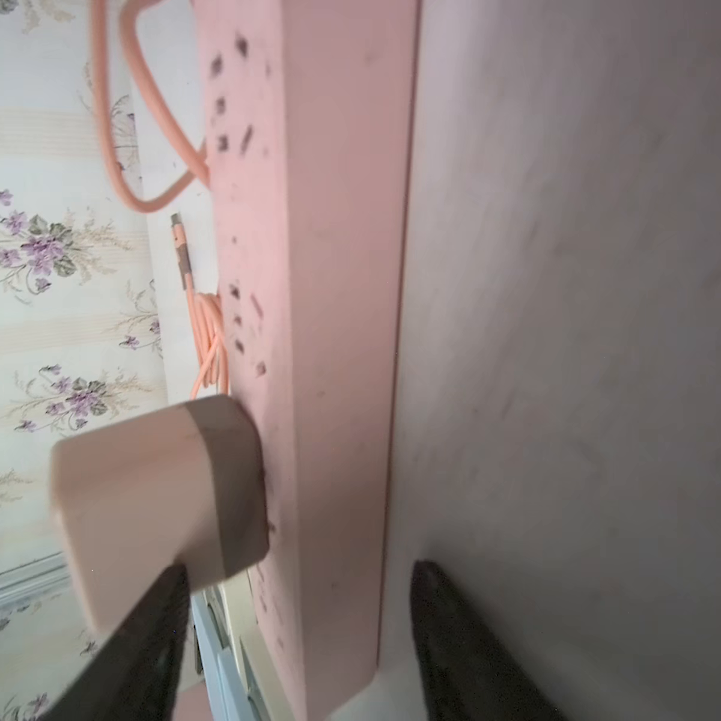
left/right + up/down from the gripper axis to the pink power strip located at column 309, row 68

0.001 m right; 0.096 m up.

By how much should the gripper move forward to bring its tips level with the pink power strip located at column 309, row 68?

0.006 m.

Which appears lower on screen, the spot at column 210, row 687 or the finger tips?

The spot at column 210, row 687.

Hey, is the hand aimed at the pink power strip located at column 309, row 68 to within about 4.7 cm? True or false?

False.

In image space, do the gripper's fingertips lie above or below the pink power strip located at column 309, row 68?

Below.

